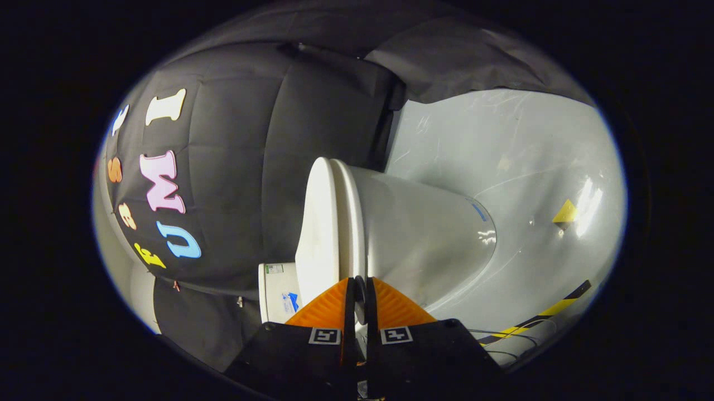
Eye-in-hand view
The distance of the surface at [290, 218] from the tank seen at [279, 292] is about 51.1 centimeters.
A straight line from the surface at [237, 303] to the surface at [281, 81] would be 172.9 centimeters long.
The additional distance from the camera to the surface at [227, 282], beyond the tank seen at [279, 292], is 41.9 centimeters.
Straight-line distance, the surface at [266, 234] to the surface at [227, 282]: 65.7 centimeters.
